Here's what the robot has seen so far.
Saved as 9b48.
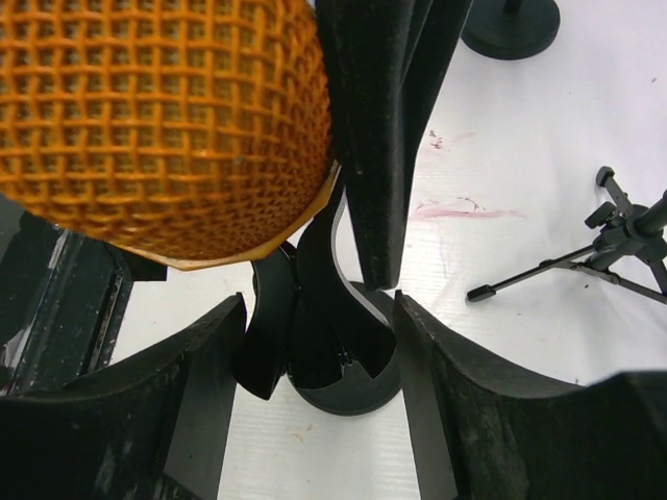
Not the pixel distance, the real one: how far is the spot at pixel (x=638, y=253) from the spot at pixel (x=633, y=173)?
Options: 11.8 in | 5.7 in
5.7 in
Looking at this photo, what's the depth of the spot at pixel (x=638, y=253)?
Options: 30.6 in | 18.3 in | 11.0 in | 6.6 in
11.0 in
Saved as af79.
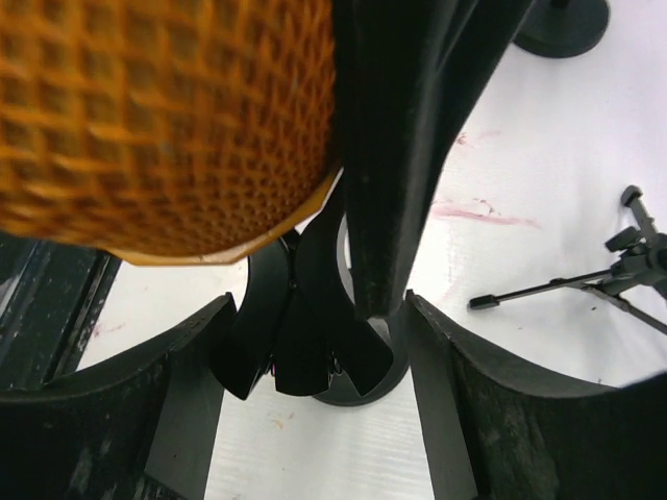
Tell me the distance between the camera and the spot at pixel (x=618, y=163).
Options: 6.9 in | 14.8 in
14.8 in
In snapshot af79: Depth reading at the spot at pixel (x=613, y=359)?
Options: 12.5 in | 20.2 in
12.5 in
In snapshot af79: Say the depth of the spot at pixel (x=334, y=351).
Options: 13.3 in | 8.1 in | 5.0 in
5.0 in
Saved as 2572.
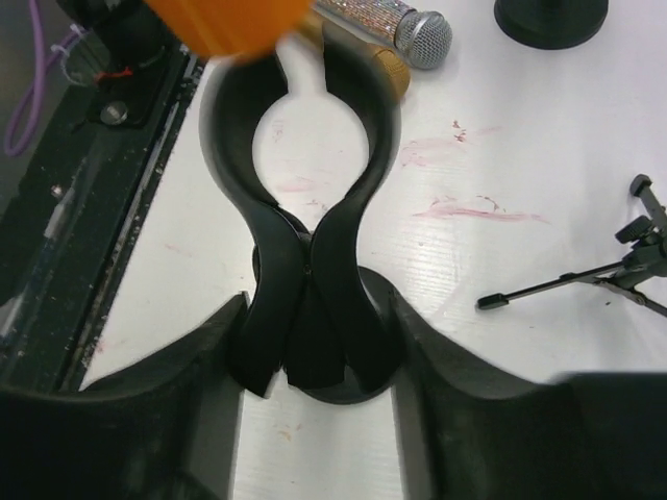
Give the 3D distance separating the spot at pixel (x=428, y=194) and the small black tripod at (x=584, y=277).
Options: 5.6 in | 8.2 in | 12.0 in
5.6 in
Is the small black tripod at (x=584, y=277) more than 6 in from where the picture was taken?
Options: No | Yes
Yes
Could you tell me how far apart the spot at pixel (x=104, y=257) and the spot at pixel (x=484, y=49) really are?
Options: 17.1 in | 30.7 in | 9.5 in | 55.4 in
17.1 in
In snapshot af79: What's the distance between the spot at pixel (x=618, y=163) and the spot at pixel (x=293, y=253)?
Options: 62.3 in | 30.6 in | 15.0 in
15.0 in
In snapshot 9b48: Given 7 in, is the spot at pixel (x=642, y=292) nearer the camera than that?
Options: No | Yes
No
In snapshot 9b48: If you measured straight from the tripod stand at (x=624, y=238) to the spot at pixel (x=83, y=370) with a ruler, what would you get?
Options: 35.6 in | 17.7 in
17.7 in
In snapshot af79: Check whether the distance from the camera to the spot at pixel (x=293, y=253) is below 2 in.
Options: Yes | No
No
